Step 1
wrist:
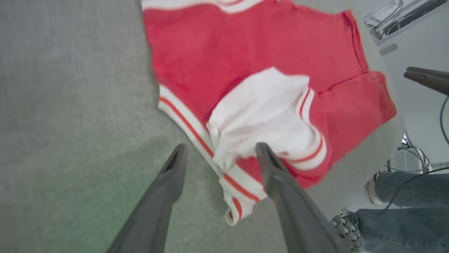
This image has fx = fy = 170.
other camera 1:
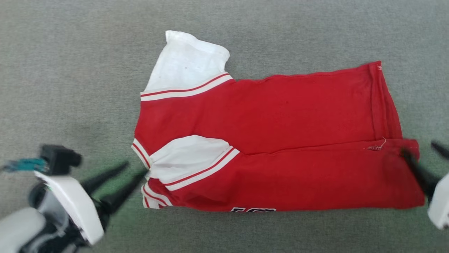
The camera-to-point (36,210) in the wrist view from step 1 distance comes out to 0.10 metres.
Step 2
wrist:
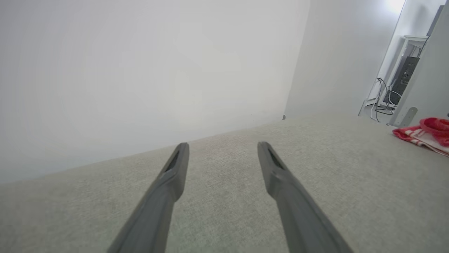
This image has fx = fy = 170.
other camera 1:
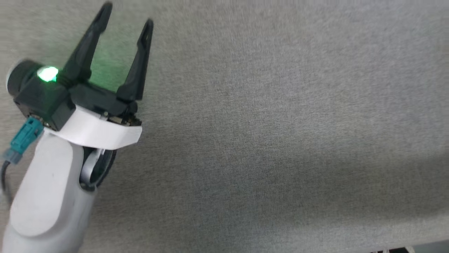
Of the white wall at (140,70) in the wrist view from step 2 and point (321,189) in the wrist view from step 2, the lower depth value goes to point (321,189) in the wrist view from step 2.
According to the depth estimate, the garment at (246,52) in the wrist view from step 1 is 0.18 metres from the camera.
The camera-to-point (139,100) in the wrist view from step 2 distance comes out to 0.36 metres.
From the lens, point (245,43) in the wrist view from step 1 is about 0.19 metres away.
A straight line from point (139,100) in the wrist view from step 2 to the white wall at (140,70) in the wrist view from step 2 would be 0.06 metres long.
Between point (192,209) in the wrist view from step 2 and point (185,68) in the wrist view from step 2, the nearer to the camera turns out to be point (192,209) in the wrist view from step 2.
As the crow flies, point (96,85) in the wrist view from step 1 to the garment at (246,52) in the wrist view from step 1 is 0.14 metres.
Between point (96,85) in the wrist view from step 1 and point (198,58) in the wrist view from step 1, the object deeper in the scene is point (198,58) in the wrist view from step 1.
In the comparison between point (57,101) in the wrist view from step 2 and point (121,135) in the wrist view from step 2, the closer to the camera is point (57,101) in the wrist view from step 2.
